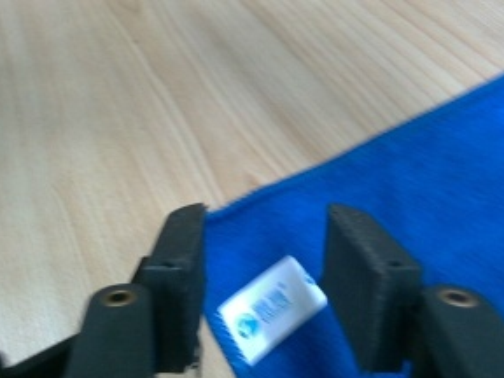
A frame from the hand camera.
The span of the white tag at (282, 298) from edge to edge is 2.1 cm.
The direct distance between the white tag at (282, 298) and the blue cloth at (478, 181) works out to 9.2 cm.
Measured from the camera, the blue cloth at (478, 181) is 15.0 cm away.
